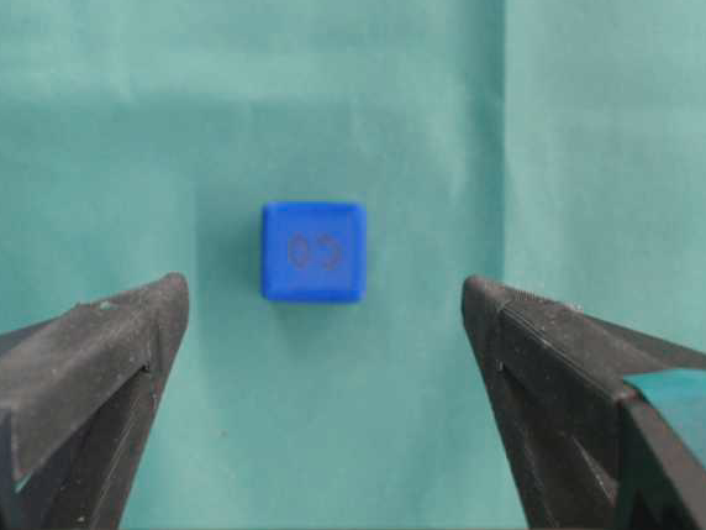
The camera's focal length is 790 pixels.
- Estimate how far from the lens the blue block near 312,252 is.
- 301 mm.
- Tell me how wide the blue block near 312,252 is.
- 40 mm.
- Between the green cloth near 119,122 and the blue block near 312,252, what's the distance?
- 110 mm.
